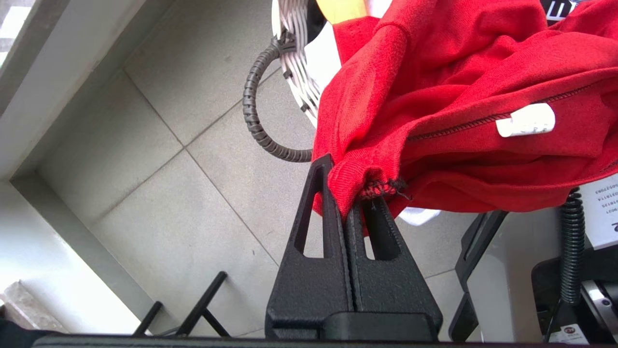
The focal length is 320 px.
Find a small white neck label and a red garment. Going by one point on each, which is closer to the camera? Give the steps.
Small white neck label: pixel (533, 119), depth ≈ 13.7 cm
Red garment: pixel (449, 63), depth ≈ 19.4 cm
Comparison: 13.7 < 19.4
Answer: small white neck label
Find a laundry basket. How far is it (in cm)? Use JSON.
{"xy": [290, 29], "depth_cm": 30.8}
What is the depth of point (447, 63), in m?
0.193
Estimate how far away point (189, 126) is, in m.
0.777
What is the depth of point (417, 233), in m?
0.721
